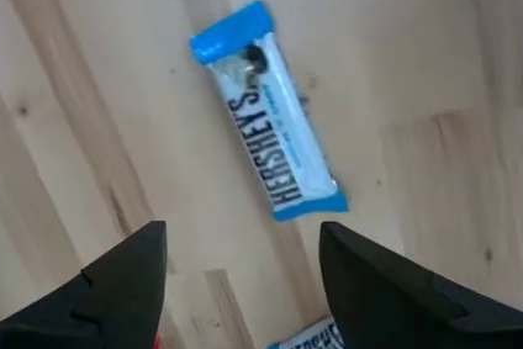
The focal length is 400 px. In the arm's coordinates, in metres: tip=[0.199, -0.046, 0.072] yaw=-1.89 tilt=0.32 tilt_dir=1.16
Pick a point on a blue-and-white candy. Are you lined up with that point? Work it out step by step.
Blue-and-white candy: pixel (270, 144)
Spot straight below the gripper: (291, 168)
Error right in the image ≈ -0.009 m
Error up in the image ≈ 0.010 m
Image right, in the arm's axes = (cos(yaw), sin(yaw)) = (cos(-1.89), sin(-1.89)) = (-0.314, -0.949)
Image up, in the arm's axes = (-sin(yaw), cos(yaw)) = (0.949, -0.314)
Move = error right × image right + error up × image up = -0.009 × (-0.314, -0.949) + 0.010 × (0.949, -0.314) = (0.012, 0.005) m
Target = tip + move = (0.199, -0.046) + (0.012, 0.005) = (0.211, -0.041) m
Distance to move = √(0.012² + 0.005²) = 0.013 m
Lined up (within 0.02 m)? 0.013 < 0.02, so yes
